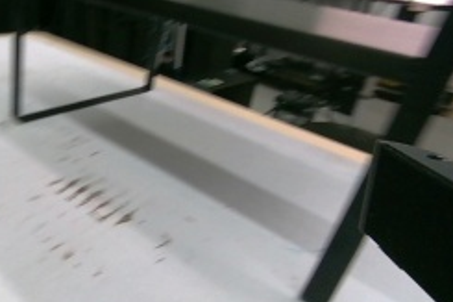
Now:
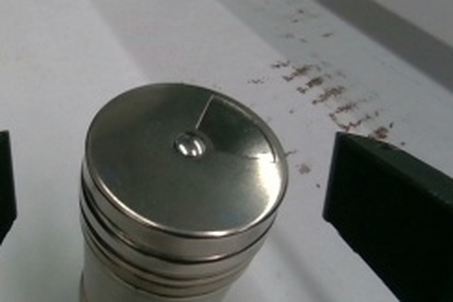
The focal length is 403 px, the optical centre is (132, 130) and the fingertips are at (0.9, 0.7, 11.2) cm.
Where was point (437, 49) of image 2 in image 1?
[173, 151]
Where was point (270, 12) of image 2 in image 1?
[51, 143]
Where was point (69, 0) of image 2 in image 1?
out of view
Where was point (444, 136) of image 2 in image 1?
[170, 210]
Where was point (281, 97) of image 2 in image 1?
[53, 206]
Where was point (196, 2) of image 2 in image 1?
out of view
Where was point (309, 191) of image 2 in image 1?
[69, 271]
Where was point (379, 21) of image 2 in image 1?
[134, 137]
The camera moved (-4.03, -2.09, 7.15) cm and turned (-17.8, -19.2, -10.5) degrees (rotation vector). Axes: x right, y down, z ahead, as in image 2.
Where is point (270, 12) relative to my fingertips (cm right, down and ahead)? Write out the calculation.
Match in image 1: (51, 143)
Lens distortion: small
With the camera's turn undone = (51, 143) rotated by (17.8, 19.2, 10.5) degrees = (198, 12)
Shift in x = 198 - 270 = -72 px
Pixels from centre = 198 - 132 = 66 px
Depth = (focal length · move right - pixels from centre · move ahead) / shift = (403 · (-4.03) - 66 · 7.15) / (-72) = (-1624.09 - 471.9) / (-72) = -2095.99 / (-72) = 29.1 cm
Right of the camera = (x - centre x) · depth / focal length = (270 - 132) · 29.1 / 403 = 10.0 cm
Down from the camera = (y - centre y) · depth / focal length = (12 - 130) · 29.1 / 403 = -8.5 cm
Offset = (right, down, depth) - fingertips = (10.0, -8.5, 29.1) - (0.9, 0.7, 11.2) = (9.1, -9.2, 17.9) cm
Would the fingertips close on that exact spot? no
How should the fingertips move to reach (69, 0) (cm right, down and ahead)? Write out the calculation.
Match in image 1: out of view, so can't triangulate
Depth ≈ 27.4 cm
Right of the camera = (x - centre x) · depth / focal length = (69 - 132) · 27.4 / 403 = -4.3 cm
Down from the camera = (y - centre y) · depth / focal length = (0 - 130) · 27.4 / 403 = -8.8 cm
Offset = (right, down, depth) - fingertips = (-4.3, -8.8, 27.4) - (0.9, 0.7, 11.2) = (-5.2, -9.5, 16.2) cm
Would the fingertips close on that exact spot? no
